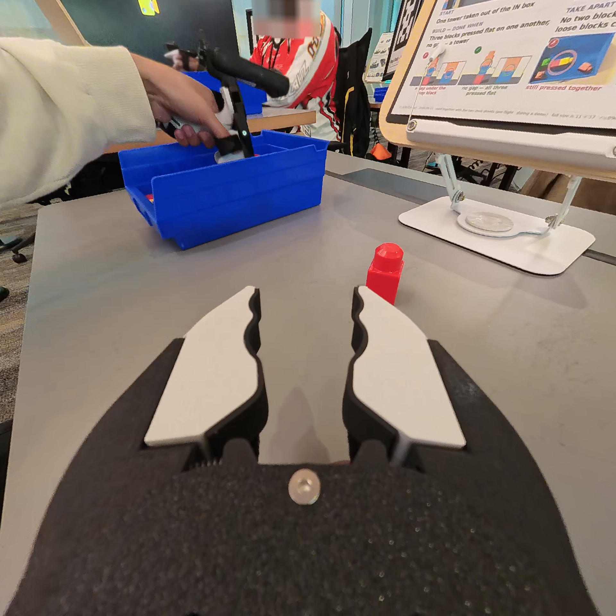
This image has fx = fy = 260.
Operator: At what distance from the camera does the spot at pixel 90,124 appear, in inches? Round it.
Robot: Around 12 in.
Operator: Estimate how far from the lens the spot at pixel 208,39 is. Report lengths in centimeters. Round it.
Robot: Around 297 cm.
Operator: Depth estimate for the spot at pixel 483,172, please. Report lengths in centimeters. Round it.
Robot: Around 235 cm.
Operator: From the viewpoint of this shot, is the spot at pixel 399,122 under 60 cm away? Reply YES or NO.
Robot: YES.
